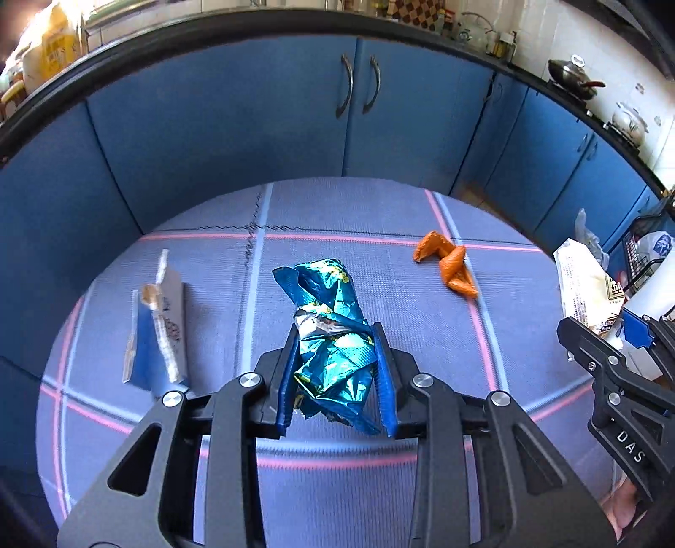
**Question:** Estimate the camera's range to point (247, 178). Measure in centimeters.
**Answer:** Roughly 34.1 cm.

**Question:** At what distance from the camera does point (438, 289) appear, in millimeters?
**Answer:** Roughly 184 mm.

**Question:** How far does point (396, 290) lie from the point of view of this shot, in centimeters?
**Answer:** Roughly 18.1 cm.

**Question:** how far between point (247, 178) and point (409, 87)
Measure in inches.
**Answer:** Roughly 14.8 in.

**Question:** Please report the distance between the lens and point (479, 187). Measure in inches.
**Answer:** Roughly 49.7 in.

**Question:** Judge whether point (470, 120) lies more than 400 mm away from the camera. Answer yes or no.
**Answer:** Yes.

